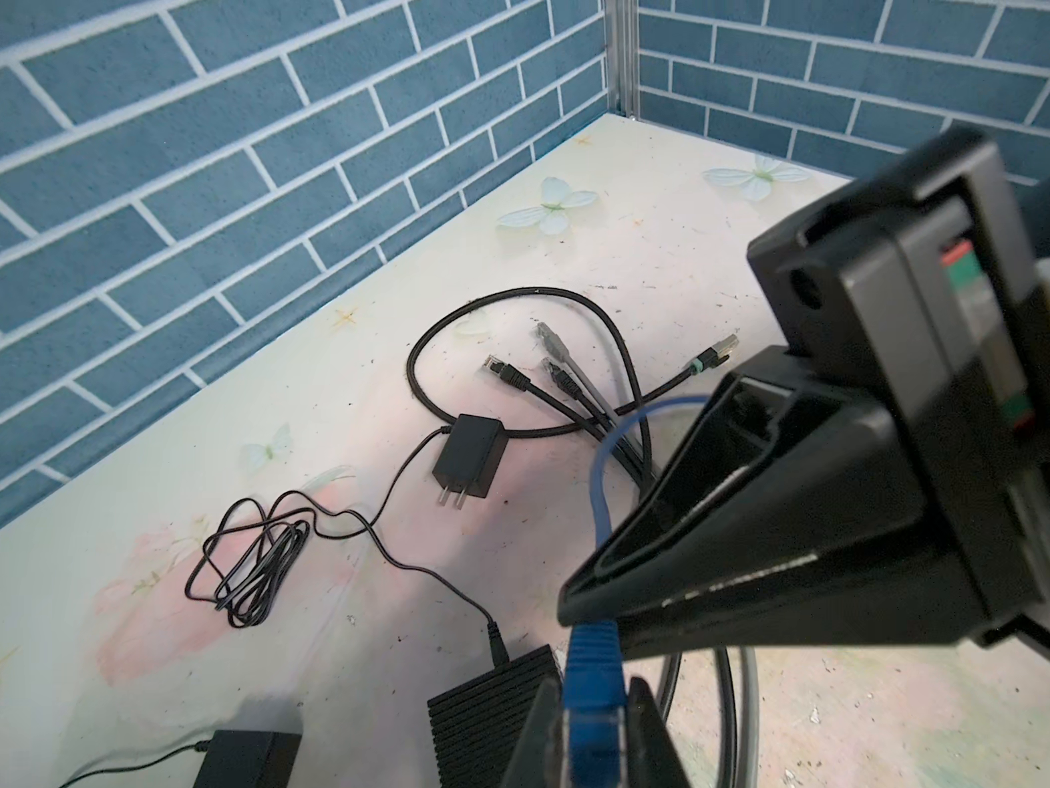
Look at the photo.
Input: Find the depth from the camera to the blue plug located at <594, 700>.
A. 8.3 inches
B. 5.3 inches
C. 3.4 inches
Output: C
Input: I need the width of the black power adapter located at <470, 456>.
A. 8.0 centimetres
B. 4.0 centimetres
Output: B
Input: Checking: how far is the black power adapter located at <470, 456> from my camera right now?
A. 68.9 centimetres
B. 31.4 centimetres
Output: B
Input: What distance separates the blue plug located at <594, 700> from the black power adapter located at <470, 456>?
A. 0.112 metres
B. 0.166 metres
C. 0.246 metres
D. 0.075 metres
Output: C
